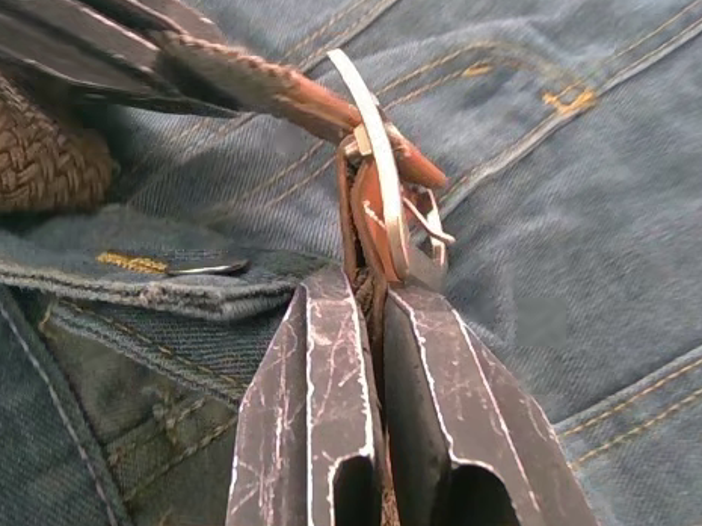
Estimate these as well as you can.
silver buckle (x, y): column 388, row 183
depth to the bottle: Not in the image
depth reading for the spot at pixel column 622, row 171: 17 cm
